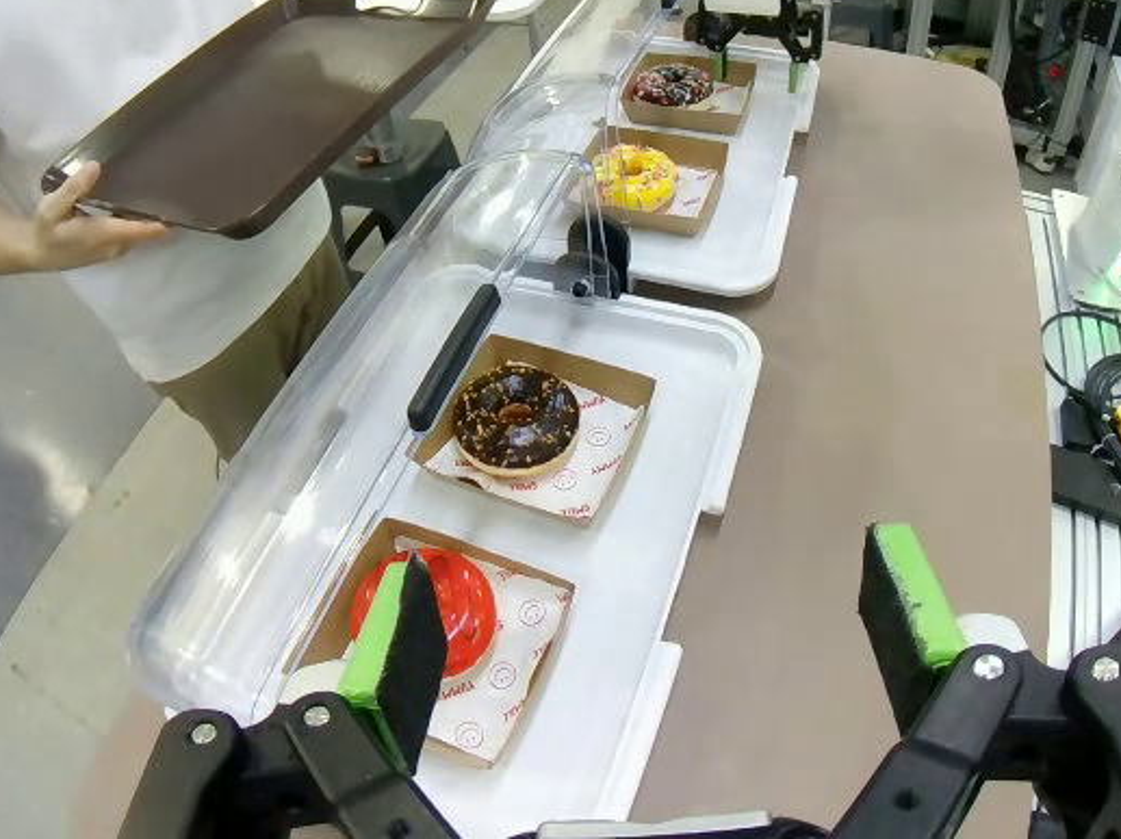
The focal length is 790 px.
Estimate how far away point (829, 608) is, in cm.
48.2
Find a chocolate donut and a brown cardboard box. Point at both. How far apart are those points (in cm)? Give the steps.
Chocolate donut: at (517, 417), depth ≈ 56.2 cm
Brown cardboard box: at (612, 382), depth ≈ 59.4 cm
Offset across the image ≈ 7.4 cm
Depth offset = 59.4 - 56.2 = 3.2 cm
Total distance = √(offset across the image² + depth offset²) = √(7.4² + 3.2²) = 8.1 cm
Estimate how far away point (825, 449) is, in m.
0.568
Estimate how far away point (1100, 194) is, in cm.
83.8
